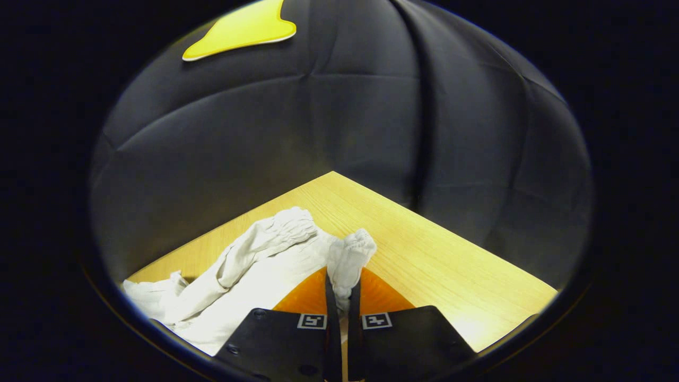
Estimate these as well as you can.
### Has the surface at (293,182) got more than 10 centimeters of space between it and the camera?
Yep

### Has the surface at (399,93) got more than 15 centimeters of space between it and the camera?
Yep

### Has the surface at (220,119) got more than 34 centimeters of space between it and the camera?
Nope

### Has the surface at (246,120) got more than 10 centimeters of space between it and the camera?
Yep

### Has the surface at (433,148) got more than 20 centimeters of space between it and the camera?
Yep

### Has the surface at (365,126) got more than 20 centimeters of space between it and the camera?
Yep

